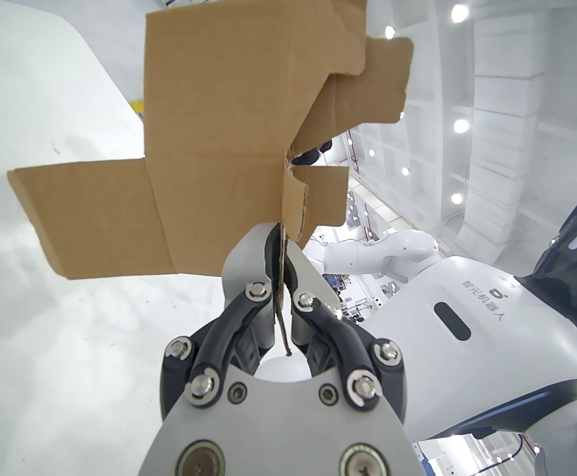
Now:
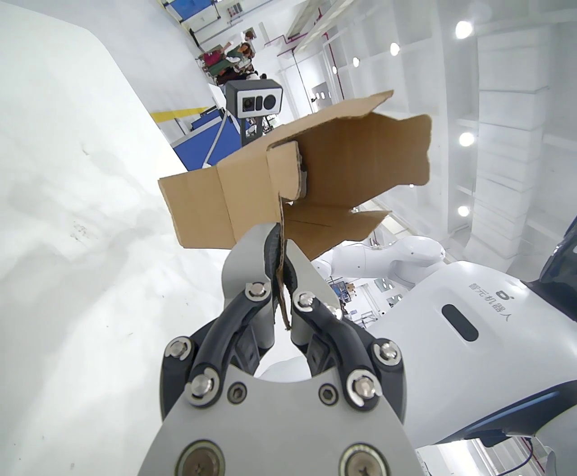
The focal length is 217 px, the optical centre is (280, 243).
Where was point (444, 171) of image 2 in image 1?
[438, 158]
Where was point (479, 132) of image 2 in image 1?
[474, 119]
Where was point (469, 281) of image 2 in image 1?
[463, 278]
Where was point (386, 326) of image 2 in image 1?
[378, 323]
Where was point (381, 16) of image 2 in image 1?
out of view
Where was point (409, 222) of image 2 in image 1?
[403, 210]
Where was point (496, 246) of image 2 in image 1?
[488, 234]
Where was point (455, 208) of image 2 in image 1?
[448, 196]
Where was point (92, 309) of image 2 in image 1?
[69, 323]
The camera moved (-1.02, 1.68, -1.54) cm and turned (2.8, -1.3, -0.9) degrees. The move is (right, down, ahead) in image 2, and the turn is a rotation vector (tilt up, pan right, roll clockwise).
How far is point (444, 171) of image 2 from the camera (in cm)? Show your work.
Match in image 1: (438, 158)
Lens distortion: too large to triangulate
Estimated depth ≈ 439.0 cm
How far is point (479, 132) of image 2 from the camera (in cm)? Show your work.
Match in image 1: (474, 119)
Lens distortion: too large to triangulate
Estimated depth ≈ 380.8 cm
